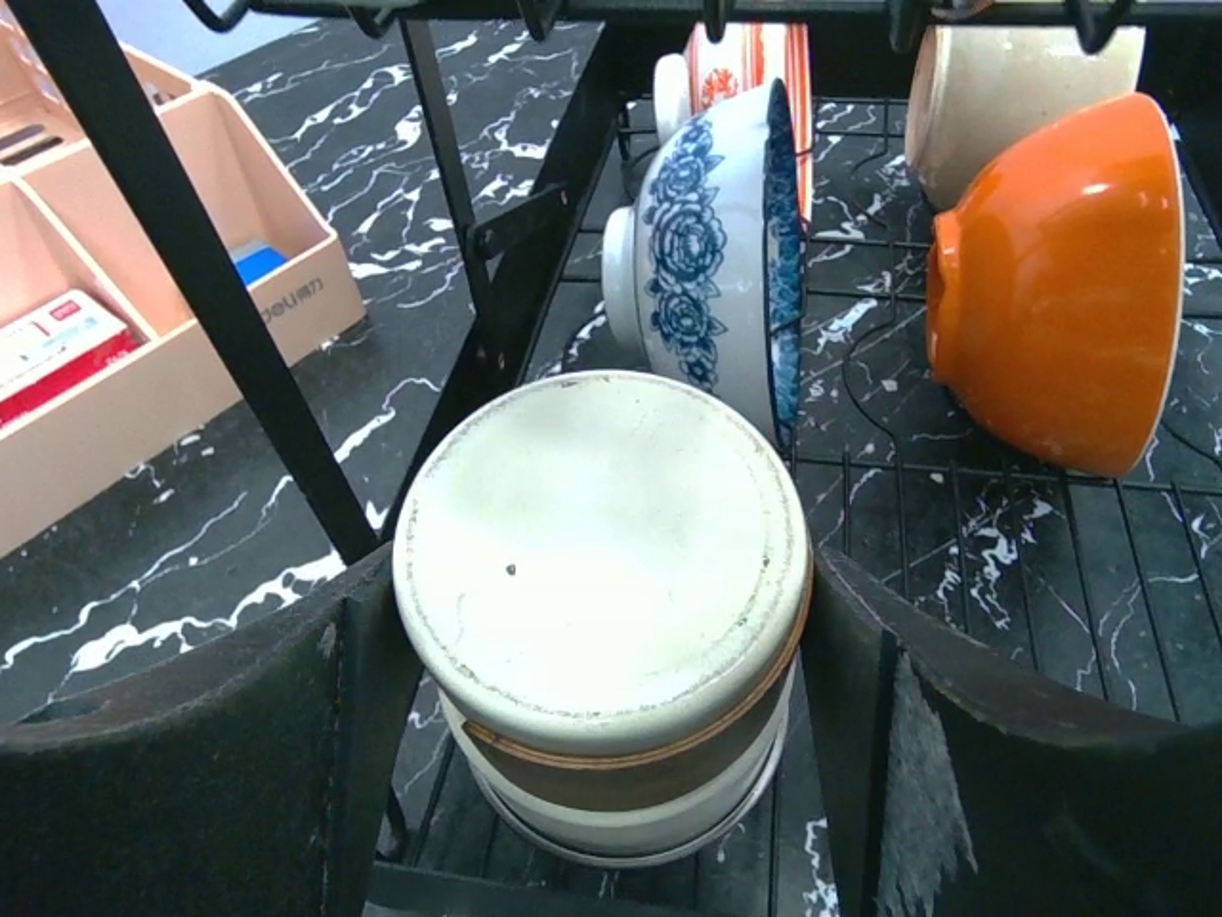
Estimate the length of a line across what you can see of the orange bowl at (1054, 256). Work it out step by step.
True size ≈ 9.9 cm
Edge pixels: (1049, 461), (1059, 123)
Apparent size = √((1059 - 1049)² + (461 - 123)²) = 338 px
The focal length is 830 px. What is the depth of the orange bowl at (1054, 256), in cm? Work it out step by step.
Depth = focal length · true size / apparent size = 830 · 9.9 / 338 = 24.3 cm
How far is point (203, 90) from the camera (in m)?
0.333
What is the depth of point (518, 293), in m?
0.295
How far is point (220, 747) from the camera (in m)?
0.090
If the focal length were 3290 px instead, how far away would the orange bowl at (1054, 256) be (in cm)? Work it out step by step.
Depth = focal length · true size / apparent size = 3290 · 9.9 / 338 = 96.4 cm
